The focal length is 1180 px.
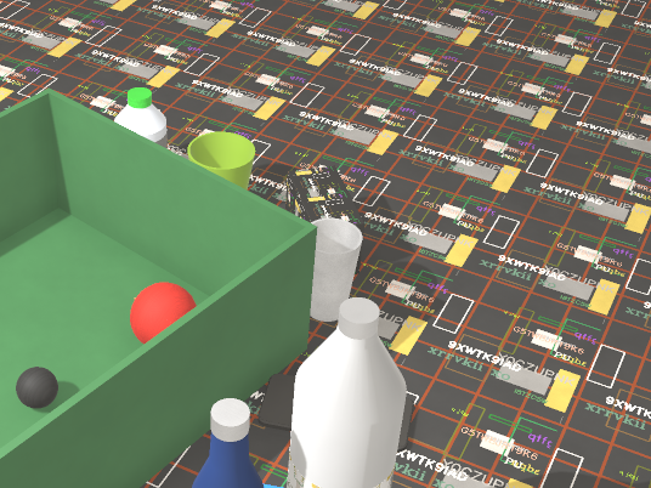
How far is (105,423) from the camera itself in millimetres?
1025

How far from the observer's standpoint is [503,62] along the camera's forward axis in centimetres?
183.7

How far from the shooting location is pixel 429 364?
50.87 inches

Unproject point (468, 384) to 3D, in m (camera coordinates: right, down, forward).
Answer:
(0.153, 0.151, 1.273)

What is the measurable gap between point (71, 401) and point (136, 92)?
565 mm

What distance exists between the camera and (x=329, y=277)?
128.7 cm

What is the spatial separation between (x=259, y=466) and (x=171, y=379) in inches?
5.56

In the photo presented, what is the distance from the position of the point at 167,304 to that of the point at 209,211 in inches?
4.59

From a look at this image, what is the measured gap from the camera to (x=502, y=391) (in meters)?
1.268

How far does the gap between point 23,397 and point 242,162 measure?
17.78 inches

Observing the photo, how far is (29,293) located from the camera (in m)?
1.332

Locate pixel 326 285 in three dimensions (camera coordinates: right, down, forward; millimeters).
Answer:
(1, 46, 1296)

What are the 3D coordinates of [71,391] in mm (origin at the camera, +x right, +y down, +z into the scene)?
(-266, 155, 1215)

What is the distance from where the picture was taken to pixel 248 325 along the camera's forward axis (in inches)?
45.83

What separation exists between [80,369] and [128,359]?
23.9cm

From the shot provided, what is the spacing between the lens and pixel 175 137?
161.2 cm

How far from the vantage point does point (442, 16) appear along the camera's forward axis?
194.7 cm
